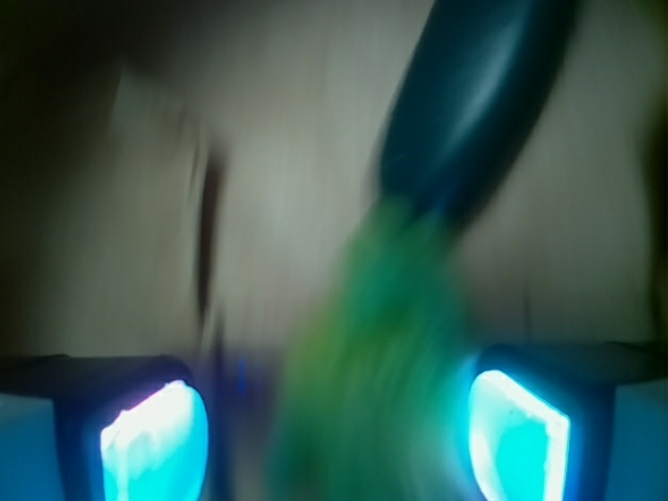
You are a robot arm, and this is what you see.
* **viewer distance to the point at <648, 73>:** 0.066 m.
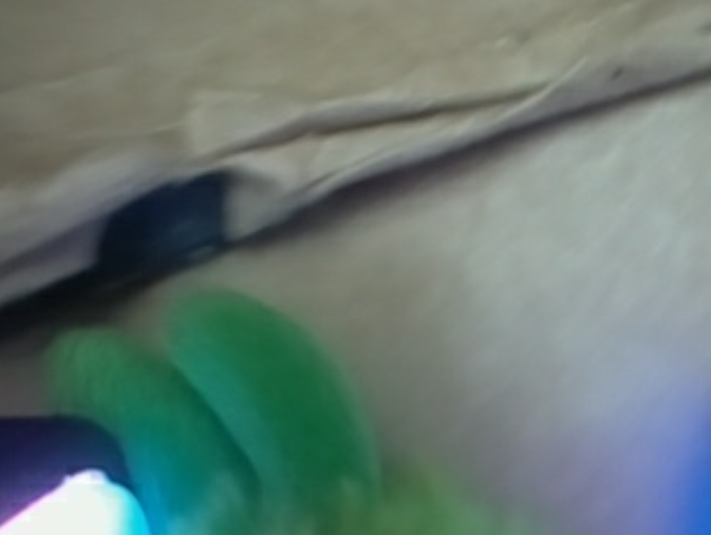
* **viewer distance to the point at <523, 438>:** 0.067 m.
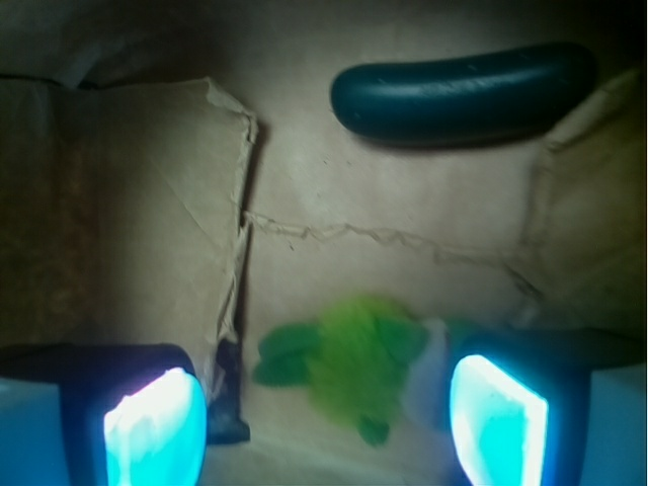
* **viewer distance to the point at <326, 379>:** 0.135 m.
